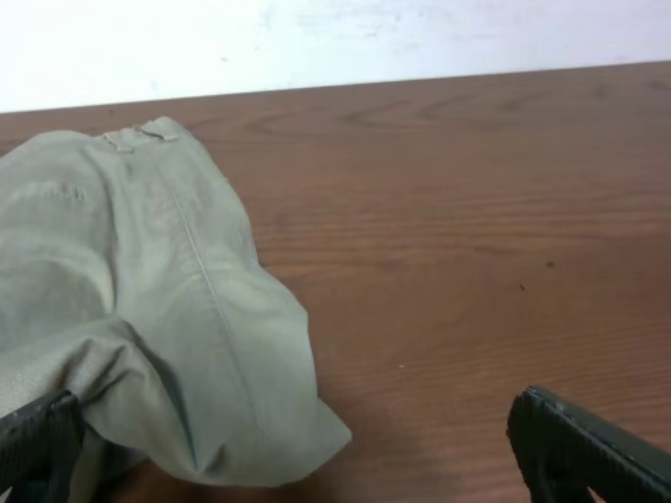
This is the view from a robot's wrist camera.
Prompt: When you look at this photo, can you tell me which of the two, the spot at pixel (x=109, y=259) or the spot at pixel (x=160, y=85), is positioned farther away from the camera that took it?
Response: spot at pixel (x=160, y=85)

